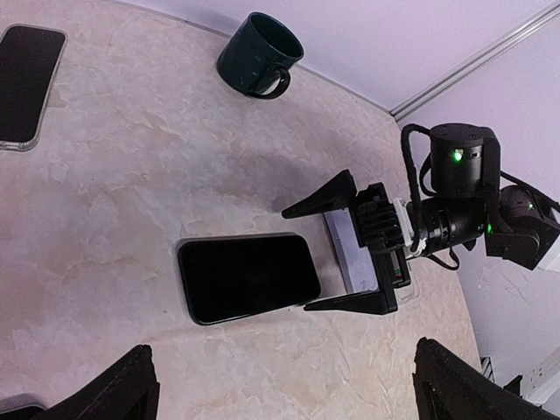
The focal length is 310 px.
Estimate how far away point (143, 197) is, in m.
0.246
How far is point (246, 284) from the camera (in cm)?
27.1
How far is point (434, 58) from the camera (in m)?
0.642
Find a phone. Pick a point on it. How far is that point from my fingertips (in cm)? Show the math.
Where the fingertips would meet: at (284, 363), depth ≈ 9.4 cm
Phone: at (236, 277), depth ≈ 26.7 cm
Forward = object depth - fingertip depth = 26.7 - 9.4 = 17.3 cm
Right of the fingertips ≈ -4.0 cm
Down from the fingertips ≈ 0.9 cm
Straight-line distance = sqrt(forward^2 + right^2 + down^2) = sqrt(17.3^2 + (-4.0)^2 + 0.9^2) = 17.8 cm
